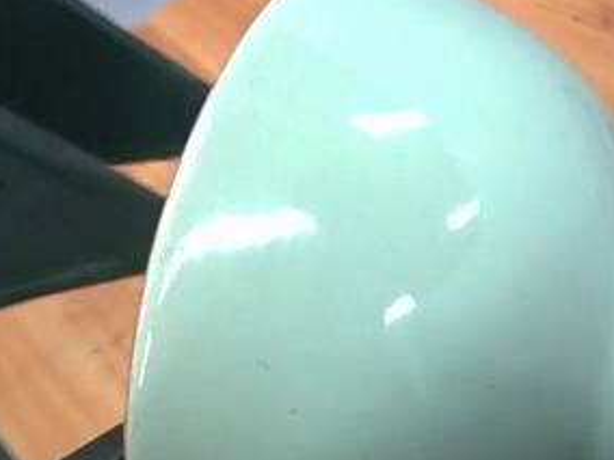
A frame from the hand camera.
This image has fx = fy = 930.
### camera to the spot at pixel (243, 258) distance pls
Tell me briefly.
The spot at pixel (243, 258) sits 10.9 centimeters from the camera.

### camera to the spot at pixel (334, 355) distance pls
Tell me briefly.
The spot at pixel (334, 355) sits 10.7 centimeters from the camera.

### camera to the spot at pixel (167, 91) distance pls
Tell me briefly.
The spot at pixel (167, 91) sits 25.5 centimeters from the camera.

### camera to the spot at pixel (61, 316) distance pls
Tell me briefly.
The spot at pixel (61, 316) sits 60.5 centimeters from the camera.

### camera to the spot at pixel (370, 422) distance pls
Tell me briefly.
The spot at pixel (370, 422) sits 10.8 centimeters from the camera.

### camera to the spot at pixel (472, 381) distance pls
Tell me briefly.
The spot at pixel (472, 381) sits 11.0 centimeters from the camera.

